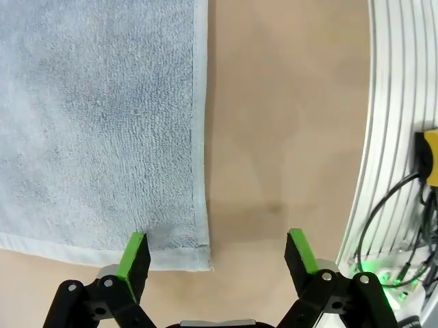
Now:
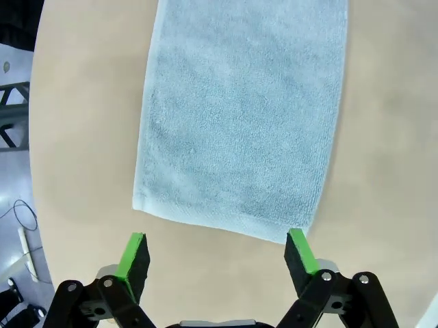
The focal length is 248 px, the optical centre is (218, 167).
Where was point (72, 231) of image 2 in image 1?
out of view
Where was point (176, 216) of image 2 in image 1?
out of view
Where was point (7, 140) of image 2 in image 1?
out of view
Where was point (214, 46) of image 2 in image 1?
out of view
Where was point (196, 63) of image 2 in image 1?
out of view
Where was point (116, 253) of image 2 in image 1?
out of view
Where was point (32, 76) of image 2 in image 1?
out of view
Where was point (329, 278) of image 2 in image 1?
on the gripper
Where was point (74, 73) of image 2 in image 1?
out of view
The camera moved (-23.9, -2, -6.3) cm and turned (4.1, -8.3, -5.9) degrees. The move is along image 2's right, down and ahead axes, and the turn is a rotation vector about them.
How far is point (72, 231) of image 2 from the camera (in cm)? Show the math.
Match in image 1: out of view, so can't triangulate
Depth by eye ≈ 25.8 cm
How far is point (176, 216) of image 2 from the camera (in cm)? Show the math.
Match in image 1: out of view, so can't triangulate
Depth by eye ≈ 23.9 cm
